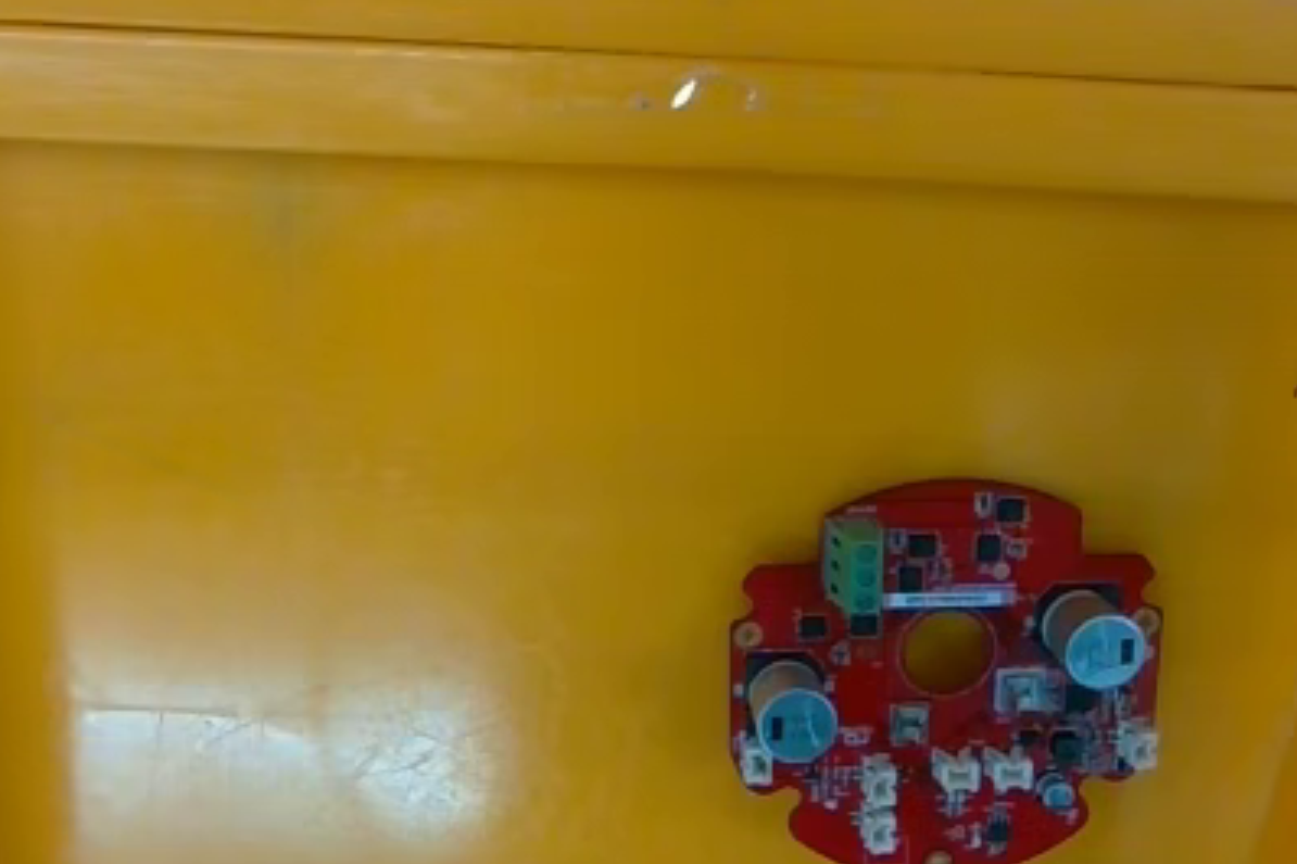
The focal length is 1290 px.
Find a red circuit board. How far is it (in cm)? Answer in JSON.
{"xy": [901, 774], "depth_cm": 27.1}
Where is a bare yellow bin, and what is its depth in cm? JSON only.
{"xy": [369, 92], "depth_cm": 17.0}
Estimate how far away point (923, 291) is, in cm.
24.7
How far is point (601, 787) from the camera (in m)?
0.288
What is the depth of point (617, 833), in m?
0.293
